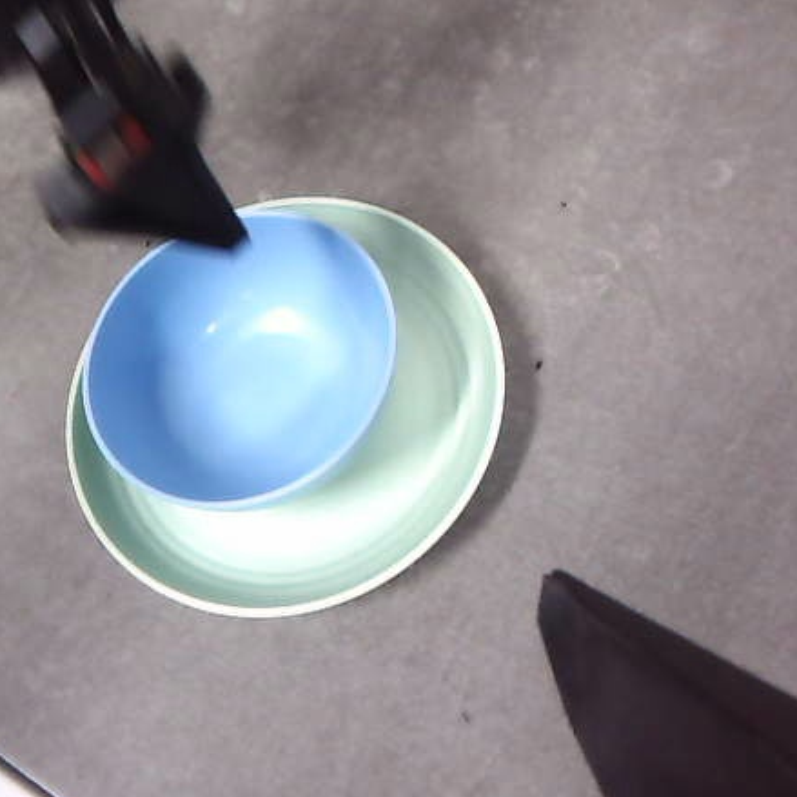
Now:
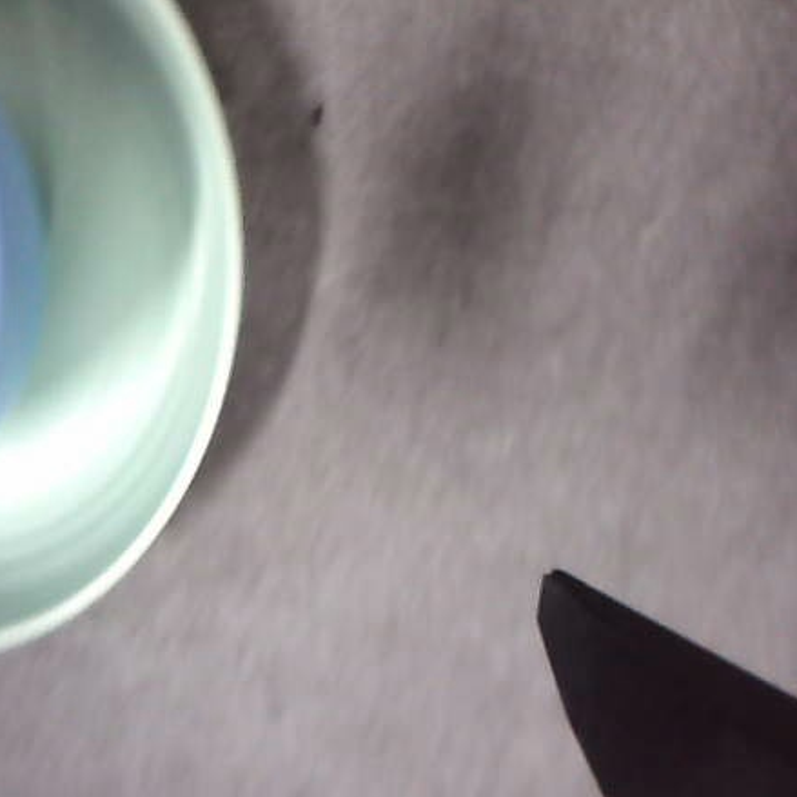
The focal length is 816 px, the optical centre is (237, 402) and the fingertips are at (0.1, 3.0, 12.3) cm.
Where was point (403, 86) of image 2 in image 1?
[591, 359]
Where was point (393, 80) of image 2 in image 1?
[585, 356]
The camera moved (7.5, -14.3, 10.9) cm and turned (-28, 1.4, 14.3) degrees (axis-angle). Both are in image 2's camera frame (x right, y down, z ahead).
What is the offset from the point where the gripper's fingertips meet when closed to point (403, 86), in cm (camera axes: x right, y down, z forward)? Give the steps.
Match in image 1: (591, 359)
Lens distortion: small
With the camera's turn undone = (591, 359) rotated by (28, -1.4, -14.3) degrees = (552, -190)
Shift in y = -190 - 86 = -276 px
Pixels from centre = -190 - 402 = -592 px
Depth = (focal length · move down - pixels from centre · move ahead) / shift = (816 · (-14.3) - (-592) · 10.9) / (-276) = (-11668.8 - (-6452.8)) / (-276) = -5216 / (-276) = 18.9 cm
Right of the camera = (x - centre x) · depth / focal length = (403 - 237) · 18.9 / 816 = 3.8 cm
Down from the camera = (y - centre y) · depth / focal length = (86 - 402) · 18.9 / 816 = -7.3 cm
Offset = (right, down, depth) - fingertips = (3.8, -7.3, 18.9) - (0.1, 3.0, 12.3) = (3.7, -10.3, 6.6) cm
Would the fingertips close on that exact spot? no
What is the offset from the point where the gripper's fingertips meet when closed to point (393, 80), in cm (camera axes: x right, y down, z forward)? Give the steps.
Match in image 1: (585, 356)
Lens distortion: small
With the camera's turn undone = (585, 356) rotated by (28, -1.4, -14.3) degrees = (545, -193)
Shift in y = -193 - 80 = -273 px
Pixels from centre = -193 - 402 = -595 px
Depth = (focal length · move down - pixels from centre · move ahead) / shift = (816 · (-14.3) - (-595) · 10.9) / (-273) = (-11668.8 - (-6485.5)) / (-273) = -5183.3 / (-273) = 19.0 cm
Right of the camera = (x - centre x) · depth / focal length = (393 - 237) · 19.0 / 816 = 3.6 cm
Down from the camera = (y - centre y) · depth / focal length = (80 - 402) · 19.0 / 816 = -7.5 cm
Offset = (right, down, depth) - fingertips = (3.6, -7.5, 19.0) - (0.1, 3.0, 12.3) = (3.5, -10.5, 6.7) cm
Would the fingertips close on that exact spot? no
